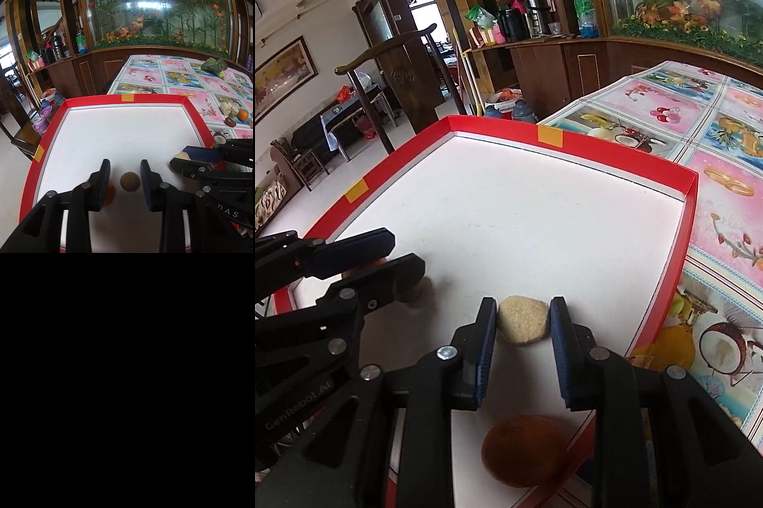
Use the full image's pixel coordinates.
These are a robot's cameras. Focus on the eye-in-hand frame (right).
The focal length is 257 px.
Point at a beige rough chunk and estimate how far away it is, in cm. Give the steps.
Pixel: (522, 319)
Edge pixels: (522, 345), (524, 295)
Apparent size = √((524 - 522)² + (345 - 295)²) = 50 px
Physical size ≈ 2.4 cm
Distance from the camera = focal length · physical size / apparent size = 257 · 2.4 / 50 = 12.3 cm
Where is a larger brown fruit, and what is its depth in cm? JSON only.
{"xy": [524, 449], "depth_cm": 7.0}
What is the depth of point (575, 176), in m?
0.192
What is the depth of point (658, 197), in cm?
16.3
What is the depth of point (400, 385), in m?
0.065
